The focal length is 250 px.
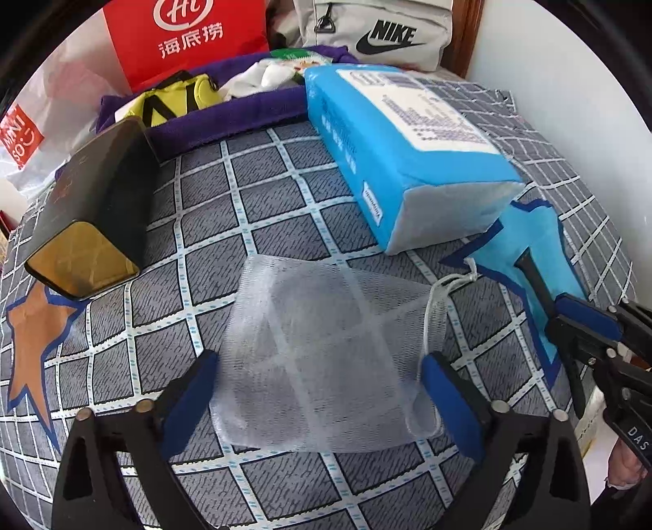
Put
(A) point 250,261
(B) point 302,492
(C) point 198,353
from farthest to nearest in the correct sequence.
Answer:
(A) point 250,261, (C) point 198,353, (B) point 302,492

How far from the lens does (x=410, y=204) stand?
0.09 m

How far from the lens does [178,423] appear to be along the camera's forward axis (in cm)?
6.5

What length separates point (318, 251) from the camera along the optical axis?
135 millimetres

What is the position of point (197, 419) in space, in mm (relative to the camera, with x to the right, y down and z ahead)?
(-49, 53, 78)

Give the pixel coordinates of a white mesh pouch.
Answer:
(318, 359)

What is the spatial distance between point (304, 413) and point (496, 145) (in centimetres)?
28.8

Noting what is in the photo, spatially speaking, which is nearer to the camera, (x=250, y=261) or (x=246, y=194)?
(x=250, y=261)

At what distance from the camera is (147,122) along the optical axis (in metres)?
0.16

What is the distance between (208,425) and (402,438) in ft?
0.29

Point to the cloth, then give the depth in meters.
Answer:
[285,192], 0.153 meters

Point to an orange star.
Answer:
[33, 330]

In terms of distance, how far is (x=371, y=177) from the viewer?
0.366ft

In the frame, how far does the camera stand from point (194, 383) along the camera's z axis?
0.265 ft

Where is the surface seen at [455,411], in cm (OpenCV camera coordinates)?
(4.8, 4.6, 7.2)

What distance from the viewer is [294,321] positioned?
118mm

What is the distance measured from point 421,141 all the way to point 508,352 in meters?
0.12

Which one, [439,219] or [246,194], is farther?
[246,194]

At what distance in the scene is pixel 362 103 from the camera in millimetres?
110

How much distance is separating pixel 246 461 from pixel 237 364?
4.7cm
